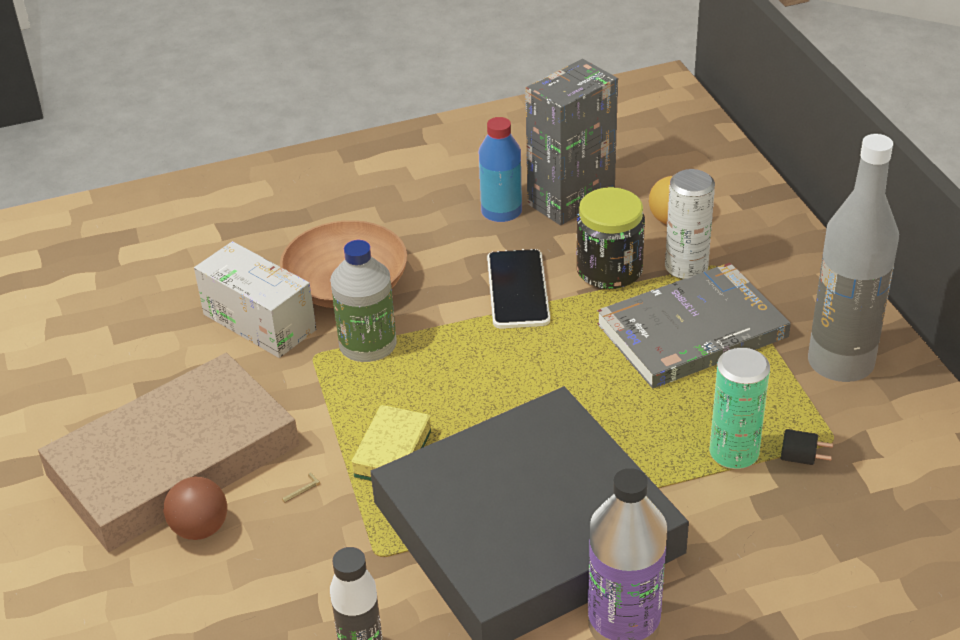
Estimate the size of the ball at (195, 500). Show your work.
Real size ≈ 6.3 cm
Edge pixels: (195, 477), (195, 539)
Size in the image = 539 − 477 = 62 px
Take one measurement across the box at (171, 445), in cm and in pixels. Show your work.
Real size ≈ 24.1 cm
Edge pixels: (69, 503), (266, 392)
Size in the image = √((266 − 69)² + (503 − 392)²) = 226 px
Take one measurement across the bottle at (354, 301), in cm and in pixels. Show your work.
Real size ≈ 6.6 cm
Edge pixels: (334, 304), (391, 297)
Size in the image = √((391 − 334)² + (304 − 297)²) = 57 px
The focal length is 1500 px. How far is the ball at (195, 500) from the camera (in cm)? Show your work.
Distance from the camera = focal length × real size ÷ size in the image = 1500 × 6.3 ÷ 62 = 152.4 cm
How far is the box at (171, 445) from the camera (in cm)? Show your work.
Distance from the camera = focal length × real size ÷ size in the image = 1500 × 24.1 ÷ 226 = 160.0 cm
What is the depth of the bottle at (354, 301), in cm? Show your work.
Distance from the camera = focal length × real size ÷ size in the image = 1500 × 6.6 ÷ 57 = 173.7 cm
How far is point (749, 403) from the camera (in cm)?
152.8
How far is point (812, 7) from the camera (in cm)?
404.4
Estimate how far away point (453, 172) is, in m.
2.029
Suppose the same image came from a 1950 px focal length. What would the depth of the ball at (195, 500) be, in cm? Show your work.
Distance from the camera = focal length × real size ÷ size in the image = 1950 × 6.3 ÷ 62 = 198.1 cm
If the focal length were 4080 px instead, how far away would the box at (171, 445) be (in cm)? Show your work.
Distance from the camera = focal length × real size ÷ size in the image = 4080 × 24.1 ÷ 226 = 435.1 cm
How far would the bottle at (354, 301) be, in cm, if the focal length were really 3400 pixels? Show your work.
Distance from the camera = focal length × real size ÷ size in the image = 3400 × 6.6 ÷ 57 = 393.7 cm
